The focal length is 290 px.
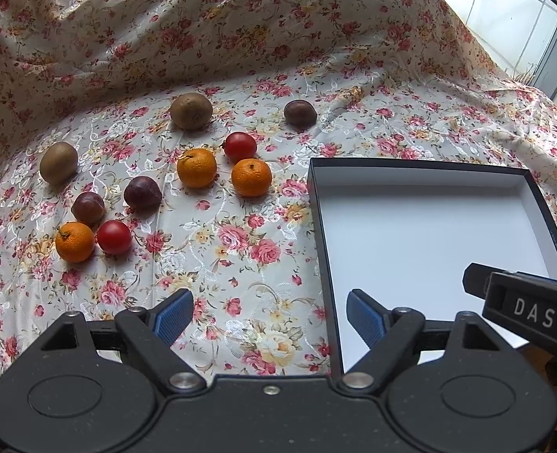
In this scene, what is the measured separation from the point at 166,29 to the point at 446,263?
0.486m

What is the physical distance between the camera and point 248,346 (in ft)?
0.732

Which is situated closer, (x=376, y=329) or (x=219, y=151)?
(x=376, y=329)

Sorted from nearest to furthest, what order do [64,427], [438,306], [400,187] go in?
[64,427], [438,306], [400,187]

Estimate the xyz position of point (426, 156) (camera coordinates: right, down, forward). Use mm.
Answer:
(197, -92, 348)

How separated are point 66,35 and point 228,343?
0.505m

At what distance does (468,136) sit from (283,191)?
1.066 feet

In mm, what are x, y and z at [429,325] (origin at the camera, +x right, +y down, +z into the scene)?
(52, 34, 87)

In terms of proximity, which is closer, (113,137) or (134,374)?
(134,374)

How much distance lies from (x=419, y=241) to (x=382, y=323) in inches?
8.38

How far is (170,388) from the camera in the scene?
56 millimetres

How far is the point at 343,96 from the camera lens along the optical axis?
390mm

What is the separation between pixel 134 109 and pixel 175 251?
0.865ft

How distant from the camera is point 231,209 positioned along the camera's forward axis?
0.965 feet

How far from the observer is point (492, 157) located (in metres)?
0.359

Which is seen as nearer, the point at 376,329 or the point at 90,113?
the point at 376,329

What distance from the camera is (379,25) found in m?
0.385

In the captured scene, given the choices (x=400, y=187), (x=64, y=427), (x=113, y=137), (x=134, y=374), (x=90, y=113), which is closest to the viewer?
(x=64, y=427)

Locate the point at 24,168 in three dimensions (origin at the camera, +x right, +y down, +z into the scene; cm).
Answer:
(-39.7, -9.0, 32.5)

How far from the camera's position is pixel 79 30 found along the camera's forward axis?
309 millimetres

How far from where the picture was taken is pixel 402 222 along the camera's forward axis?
11.47 inches

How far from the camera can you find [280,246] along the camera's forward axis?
0.275 meters

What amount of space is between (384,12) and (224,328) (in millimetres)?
511
